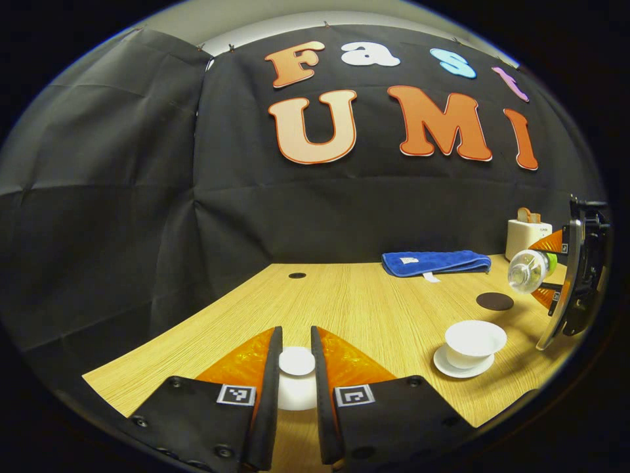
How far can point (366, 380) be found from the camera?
7.6 centimetres

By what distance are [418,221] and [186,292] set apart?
89.9 cm

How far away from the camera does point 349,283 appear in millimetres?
619

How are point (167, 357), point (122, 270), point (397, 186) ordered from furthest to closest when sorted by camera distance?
point (397, 186)
point (122, 270)
point (167, 357)

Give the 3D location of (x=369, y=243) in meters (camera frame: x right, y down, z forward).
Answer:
(0.204, 0.028, 0.762)

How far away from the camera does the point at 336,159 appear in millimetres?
699

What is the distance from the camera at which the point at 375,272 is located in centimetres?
69.8

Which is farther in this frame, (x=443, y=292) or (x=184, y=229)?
(x=184, y=229)

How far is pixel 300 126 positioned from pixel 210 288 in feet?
2.738

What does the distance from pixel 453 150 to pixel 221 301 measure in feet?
2.966

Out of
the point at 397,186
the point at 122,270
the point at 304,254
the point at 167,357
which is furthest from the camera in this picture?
the point at 304,254

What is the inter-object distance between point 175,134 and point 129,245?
49.4 cm

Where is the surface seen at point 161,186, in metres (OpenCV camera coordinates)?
(-0.512, -0.195, 0.555)

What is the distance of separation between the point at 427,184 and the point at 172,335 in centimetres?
84.9

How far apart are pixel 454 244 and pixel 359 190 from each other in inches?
16.86

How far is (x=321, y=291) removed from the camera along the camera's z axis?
1.853 feet

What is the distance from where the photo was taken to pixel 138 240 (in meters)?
0.467

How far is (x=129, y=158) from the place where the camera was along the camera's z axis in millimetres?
405

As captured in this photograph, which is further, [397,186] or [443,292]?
[397,186]

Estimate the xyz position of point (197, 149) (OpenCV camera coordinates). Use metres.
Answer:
(-0.485, -0.422, 0.713)

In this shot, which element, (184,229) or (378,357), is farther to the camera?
(184,229)

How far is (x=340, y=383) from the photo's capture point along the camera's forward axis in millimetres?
74

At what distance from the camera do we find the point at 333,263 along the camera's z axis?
0.826 metres
